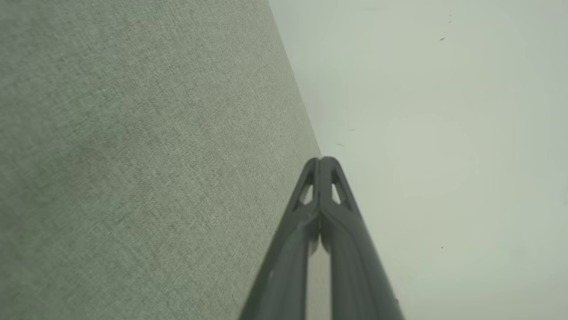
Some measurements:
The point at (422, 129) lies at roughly 62.1 cm from the camera.
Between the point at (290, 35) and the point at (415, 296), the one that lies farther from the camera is the point at (415, 296).
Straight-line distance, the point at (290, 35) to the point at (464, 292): 91.5 cm.
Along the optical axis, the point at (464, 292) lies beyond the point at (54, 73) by 71.8 cm.
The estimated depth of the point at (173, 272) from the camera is 18.0 cm.
